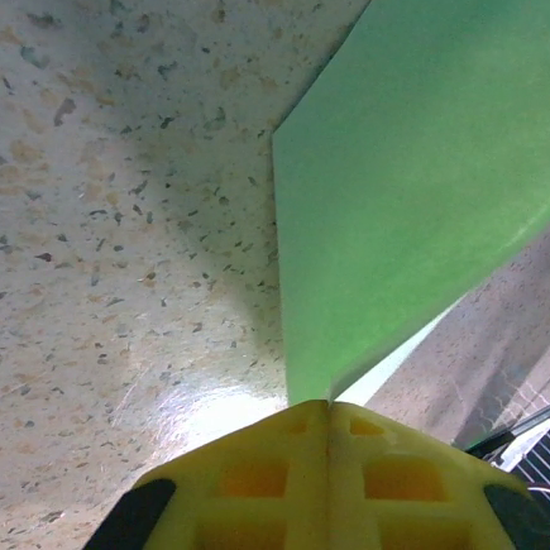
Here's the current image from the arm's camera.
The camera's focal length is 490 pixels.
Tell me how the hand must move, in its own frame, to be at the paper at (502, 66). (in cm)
4.6 cm right, then 5.6 cm up, then 7.0 cm forward.
